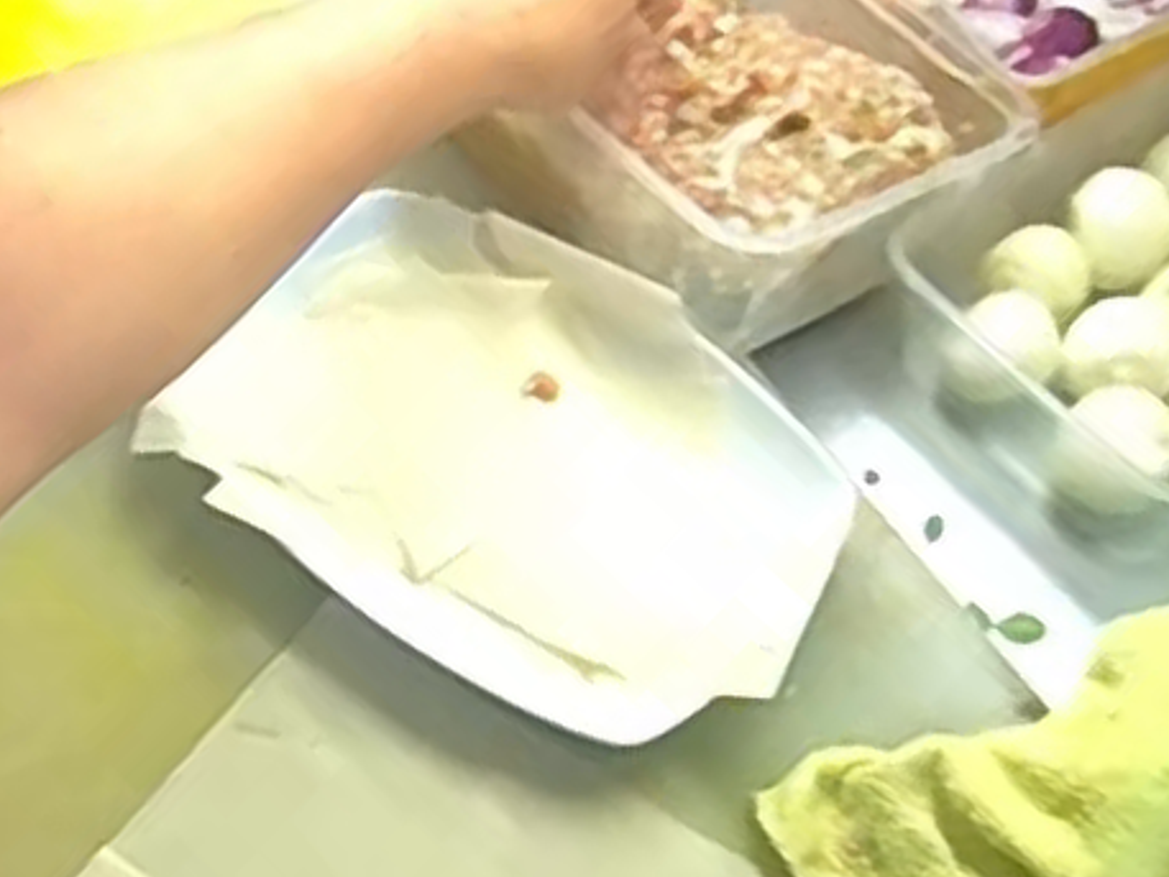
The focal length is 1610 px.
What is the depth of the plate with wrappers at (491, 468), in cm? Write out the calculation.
Edges: (273, 284), (793, 661)
Real size ≈ 22.5 cm
Apparent size = √((793 − 273)² + (661 − 284)²) = 642 px
Distance from the camera = focal length × real size ÷ apparent size = 1610 × 22.5 ÷ 642 = 56.4 cm
